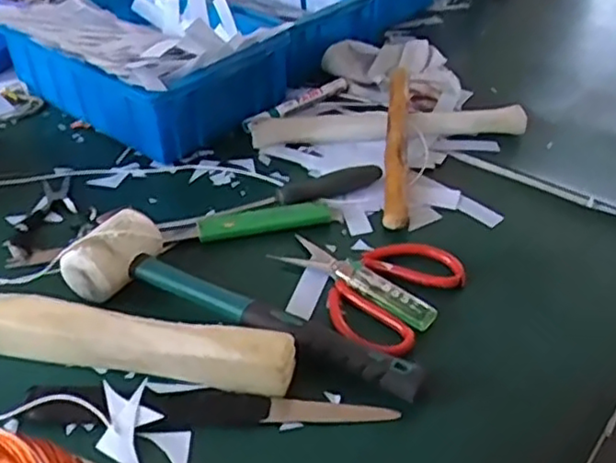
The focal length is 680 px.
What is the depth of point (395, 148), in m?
0.675
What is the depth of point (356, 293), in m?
0.553
